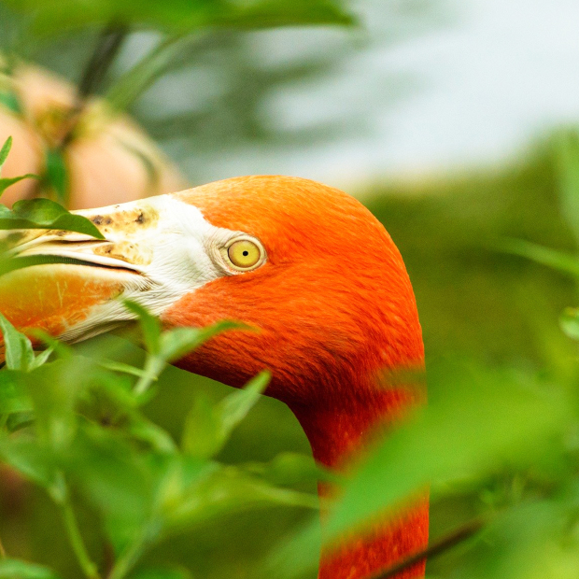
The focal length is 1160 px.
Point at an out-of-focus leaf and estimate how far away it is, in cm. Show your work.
Location: (448, 428)
Edge pixels: (325, 529), (562, 391)
Apparent size = √((562 - 325)² + (529 - 391)²) = 274 px
Physical size ≈ 6.0 cm
Depth = focal length · physical size / apparent size = 1160 · 6.0 / 274 = 25.4 cm
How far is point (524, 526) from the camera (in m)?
0.27
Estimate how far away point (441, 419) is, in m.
0.26
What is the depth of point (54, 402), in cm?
28.5
